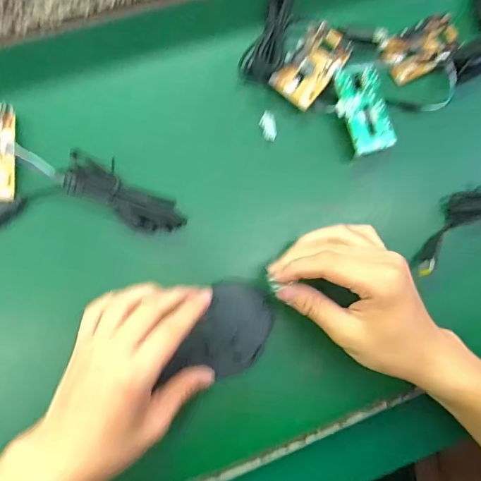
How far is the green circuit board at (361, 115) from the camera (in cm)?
37.3
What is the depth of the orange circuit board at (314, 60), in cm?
37.7
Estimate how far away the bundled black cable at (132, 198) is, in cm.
34.5
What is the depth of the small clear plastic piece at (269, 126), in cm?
37.7
